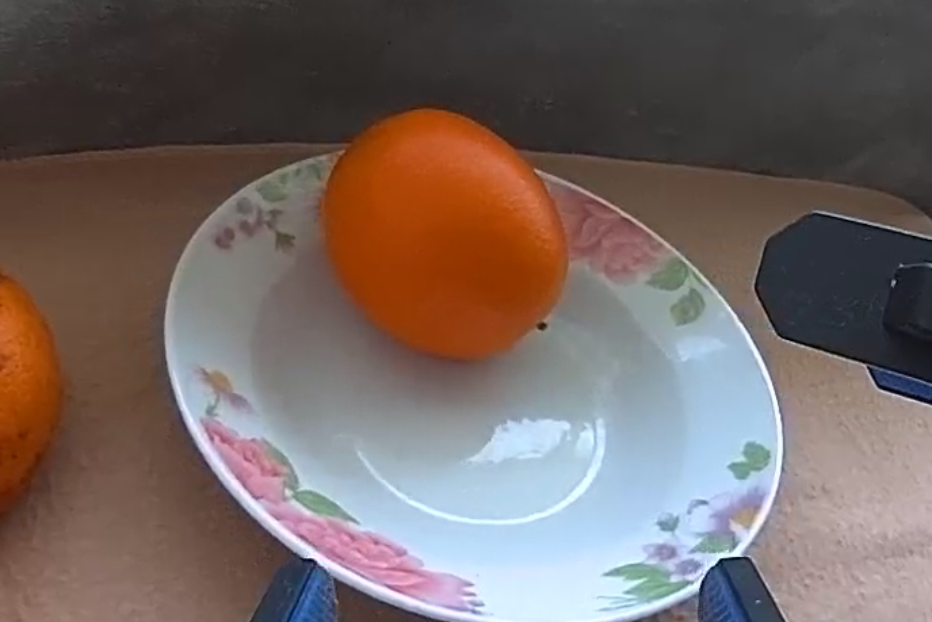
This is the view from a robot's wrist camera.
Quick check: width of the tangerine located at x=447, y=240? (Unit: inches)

about 2.8 in

